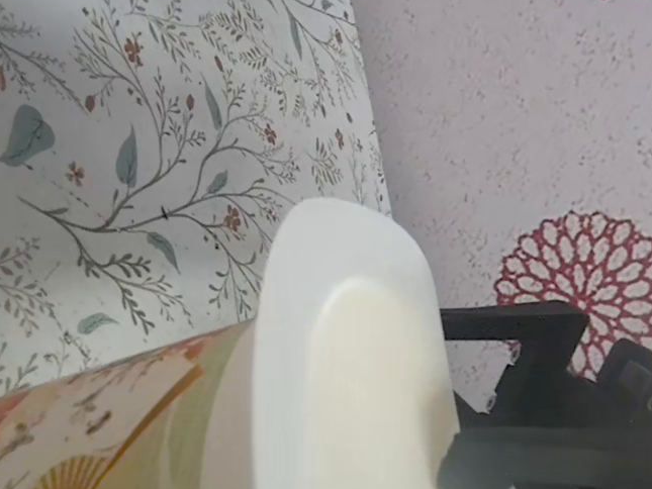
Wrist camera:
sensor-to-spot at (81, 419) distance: 136 millimetres
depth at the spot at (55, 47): 316 millimetres
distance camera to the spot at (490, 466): 158 millimetres
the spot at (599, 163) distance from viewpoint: 655 millimetres
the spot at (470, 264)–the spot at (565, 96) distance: 183 millimetres
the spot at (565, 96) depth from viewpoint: 668 millimetres
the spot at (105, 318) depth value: 307 millimetres
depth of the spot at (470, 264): 718 millimetres
